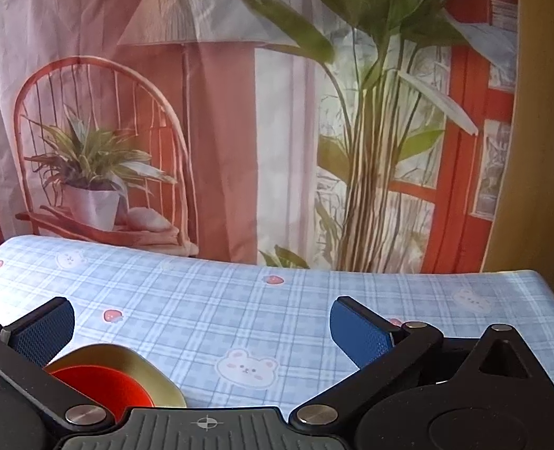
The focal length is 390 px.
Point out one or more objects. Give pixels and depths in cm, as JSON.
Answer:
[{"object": "tablecloth", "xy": [273, 312], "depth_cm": 51.4}, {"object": "red bowl", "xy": [108, 387], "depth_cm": 30.1}]

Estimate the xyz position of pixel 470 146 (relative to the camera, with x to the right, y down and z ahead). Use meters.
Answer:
(0.302, -0.113, 0.547)

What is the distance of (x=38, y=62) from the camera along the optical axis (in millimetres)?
610

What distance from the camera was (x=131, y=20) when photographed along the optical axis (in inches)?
21.64

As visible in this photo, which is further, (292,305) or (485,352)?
(292,305)

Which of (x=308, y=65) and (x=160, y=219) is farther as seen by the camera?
(x=160, y=219)

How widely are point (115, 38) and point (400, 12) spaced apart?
0.457m

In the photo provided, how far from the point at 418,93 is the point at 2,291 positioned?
70.0 cm

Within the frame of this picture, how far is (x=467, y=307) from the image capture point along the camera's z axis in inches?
20.22

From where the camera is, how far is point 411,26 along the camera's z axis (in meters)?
0.488

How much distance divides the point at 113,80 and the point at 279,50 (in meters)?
0.292

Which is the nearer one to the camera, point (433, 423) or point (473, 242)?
point (433, 423)

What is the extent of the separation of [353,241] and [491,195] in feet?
0.816

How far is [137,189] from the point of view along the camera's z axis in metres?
0.698

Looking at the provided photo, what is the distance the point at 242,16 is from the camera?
52.4 cm

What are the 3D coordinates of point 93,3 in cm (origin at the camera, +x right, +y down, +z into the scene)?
(-29.8, -38.2, 54.3)

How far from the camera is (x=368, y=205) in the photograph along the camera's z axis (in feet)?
2.068

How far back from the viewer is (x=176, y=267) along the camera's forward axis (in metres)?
0.602
